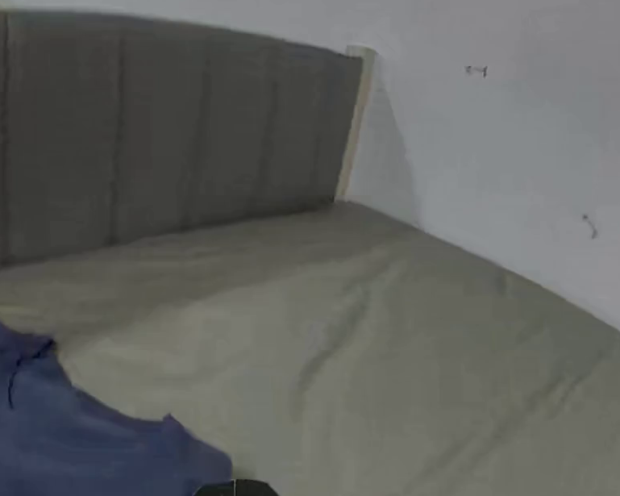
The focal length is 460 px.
Operator: what depth is pixel [260, 370] at
Robot: 0.469 m
Operator: what depth is pixel [274, 160] at
Robot: 0.902 m
Operator: what depth is pixel [265, 284] at
Robot: 0.650 m
Operator: what depth is pixel [316, 217] at
Robot: 0.999 m
